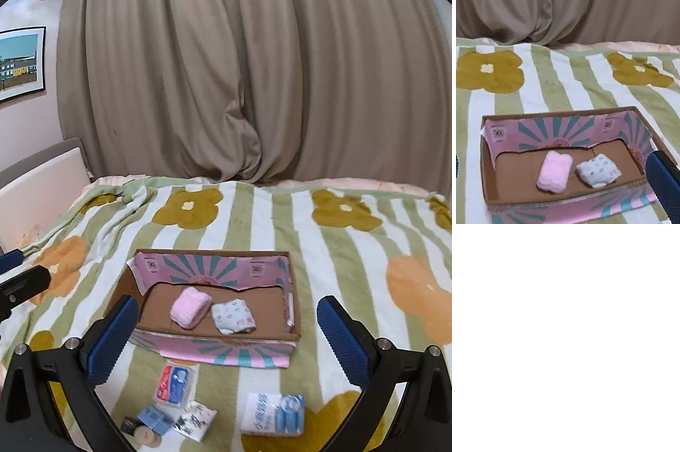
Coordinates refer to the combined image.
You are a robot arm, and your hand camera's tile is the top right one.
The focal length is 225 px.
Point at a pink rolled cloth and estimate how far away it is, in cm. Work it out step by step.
Pixel: (554, 170)
Edges: (540, 168), (568, 175)
Size in pixels = √((568 - 540)² + (175 - 168)²) = 29 px
Actual size ≈ 5.1 cm
Depth = focal length × actual size / size in pixels = 225 × 5.1 / 29 = 39.6 cm
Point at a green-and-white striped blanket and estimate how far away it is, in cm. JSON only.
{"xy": [499, 101], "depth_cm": 58.3}
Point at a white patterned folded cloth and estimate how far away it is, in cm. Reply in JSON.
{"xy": [598, 169], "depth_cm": 39.1}
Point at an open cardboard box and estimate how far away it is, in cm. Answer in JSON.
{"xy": [552, 134], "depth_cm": 44.1}
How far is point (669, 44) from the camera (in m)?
1.145
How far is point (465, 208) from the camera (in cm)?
32.7
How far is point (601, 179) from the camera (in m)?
0.381
